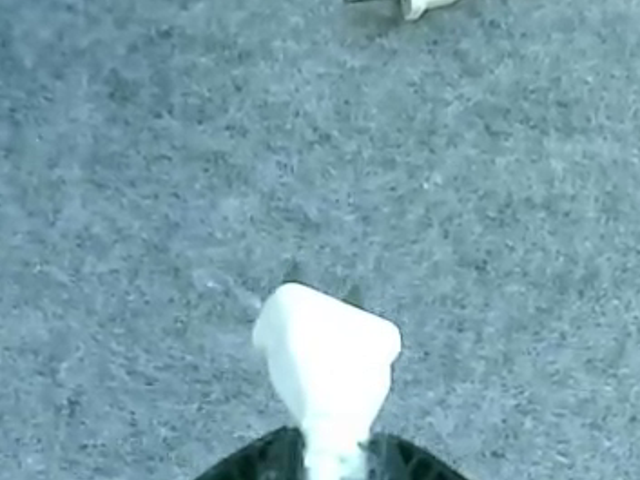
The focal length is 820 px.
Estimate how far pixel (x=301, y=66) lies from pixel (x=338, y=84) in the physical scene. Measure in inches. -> about 0.4 in
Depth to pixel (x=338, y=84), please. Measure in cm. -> about 21.3 cm
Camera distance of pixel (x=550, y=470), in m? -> about 0.224 m
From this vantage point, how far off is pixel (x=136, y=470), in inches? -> about 8.7 in
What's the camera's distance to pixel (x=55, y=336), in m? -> about 0.217 m
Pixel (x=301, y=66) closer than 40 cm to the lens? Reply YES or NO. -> YES
